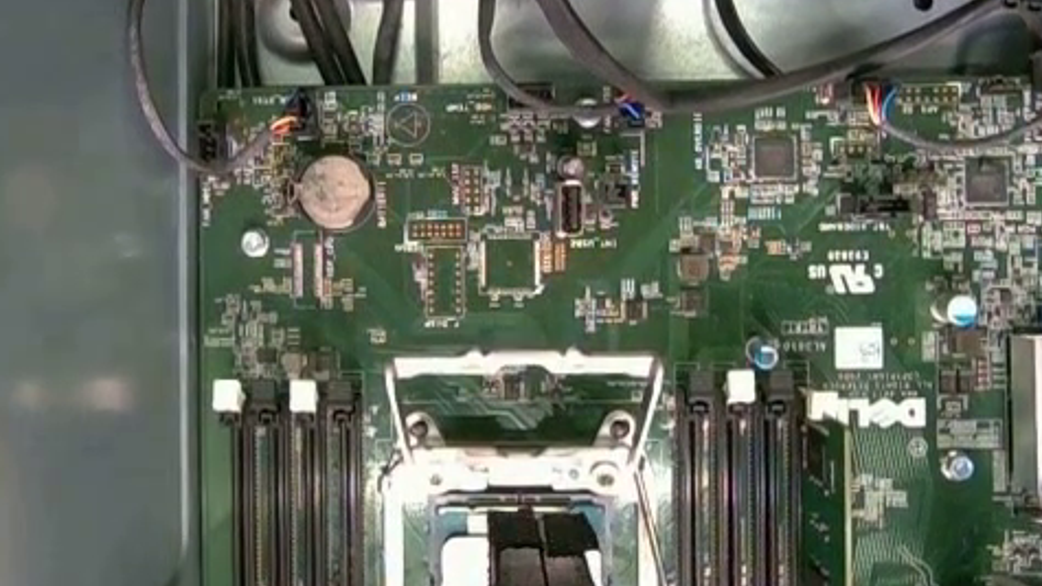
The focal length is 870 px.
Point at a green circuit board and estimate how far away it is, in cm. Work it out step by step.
Location: (779, 240)
Endpoints: (202, 374), (1005, 374)
Size in the image = 1005 − 202 = 803 px
Physical size ≈ 22.4 cm
Depth = focal length × physical size / size in the image = 870 × 22.4 / 803 = 24.3 cm
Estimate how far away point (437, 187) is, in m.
0.245
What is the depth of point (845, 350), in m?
0.239
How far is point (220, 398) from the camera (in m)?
0.229
